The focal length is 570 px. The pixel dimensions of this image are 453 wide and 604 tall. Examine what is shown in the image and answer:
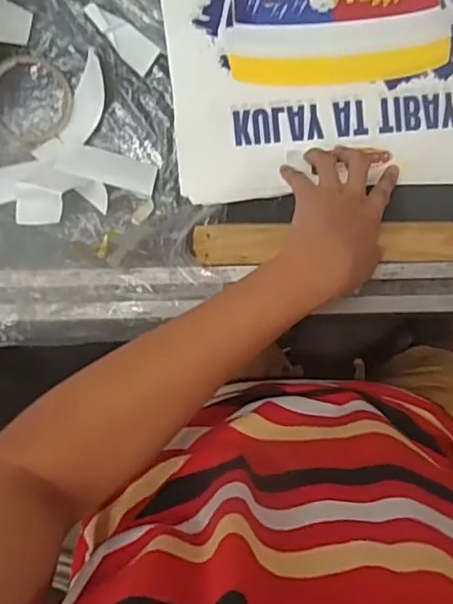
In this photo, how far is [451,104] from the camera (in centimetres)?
52.7

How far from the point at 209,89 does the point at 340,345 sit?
0.898 meters

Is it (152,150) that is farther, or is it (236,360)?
(152,150)

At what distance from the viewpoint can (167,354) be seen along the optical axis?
39.8 centimetres

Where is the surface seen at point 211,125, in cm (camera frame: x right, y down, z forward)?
(-1.4, -17.3, 54.7)

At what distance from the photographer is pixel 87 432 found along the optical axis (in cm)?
37.2

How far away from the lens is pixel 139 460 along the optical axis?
0.385 metres

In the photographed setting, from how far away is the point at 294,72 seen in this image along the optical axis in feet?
1.762

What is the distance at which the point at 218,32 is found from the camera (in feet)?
1.752

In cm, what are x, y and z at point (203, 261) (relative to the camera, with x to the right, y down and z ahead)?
(-2.1, -4.1, 56.1)

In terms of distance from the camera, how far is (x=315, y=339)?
4.449ft

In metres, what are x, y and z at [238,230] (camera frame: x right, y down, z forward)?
(0.013, -0.071, 0.557)

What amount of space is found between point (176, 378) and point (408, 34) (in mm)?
396

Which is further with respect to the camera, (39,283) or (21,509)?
(39,283)

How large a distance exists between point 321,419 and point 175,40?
37.6 cm

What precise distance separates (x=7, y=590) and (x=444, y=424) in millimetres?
424

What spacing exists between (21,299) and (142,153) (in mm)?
182

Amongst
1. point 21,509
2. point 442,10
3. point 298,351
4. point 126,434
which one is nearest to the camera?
point 21,509

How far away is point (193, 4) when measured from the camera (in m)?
0.530

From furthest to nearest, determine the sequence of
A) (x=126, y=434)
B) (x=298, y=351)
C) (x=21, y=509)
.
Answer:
(x=298, y=351)
(x=126, y=434)
(x=21, y=509)

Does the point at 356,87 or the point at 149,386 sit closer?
the point at 149,386

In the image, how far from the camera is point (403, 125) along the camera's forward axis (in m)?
0.535

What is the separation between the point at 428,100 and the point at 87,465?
43.7 centimetres
